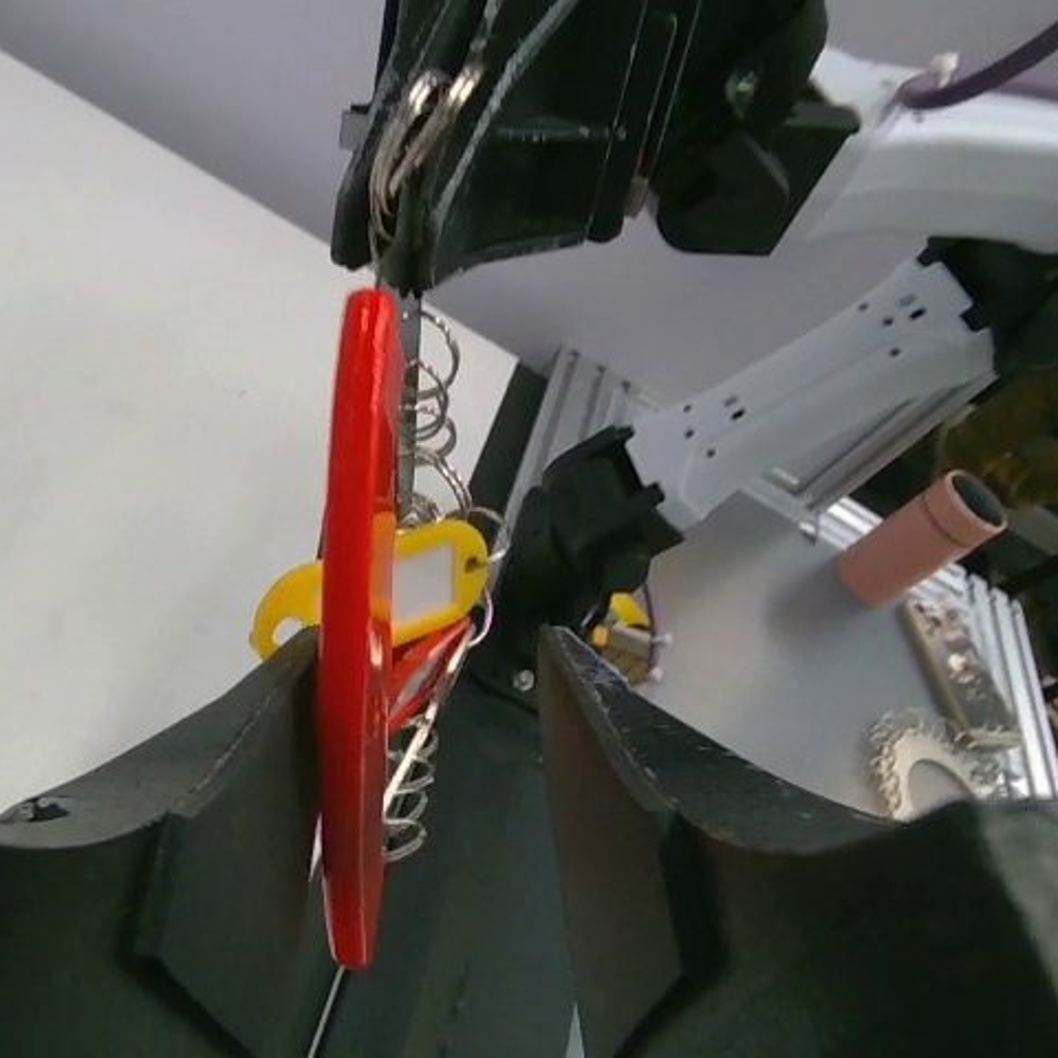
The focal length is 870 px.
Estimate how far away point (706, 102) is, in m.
0.28
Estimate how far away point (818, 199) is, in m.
0.33
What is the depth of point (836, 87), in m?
0.32
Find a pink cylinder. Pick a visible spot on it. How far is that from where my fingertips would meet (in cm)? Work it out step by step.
Where the fingertips would meet: pixel (431, 642), depth ~ 14.9 cm
Pink cylinder: pixel (957, 512), depth ~ 73.5 cm
Forward = object depth - fingertip depth = 73.5 - 14.9 = 58.6 cm
Right of the fingertips ~ 44.4 cm
Down from the fingertips ~ -4.3 cm
Total distance = sqrt(forward**2 + right**2 + down**2) = sqrt(58.6**2 + 44.4**2 + (-4.3)**2) = 73.6 cm
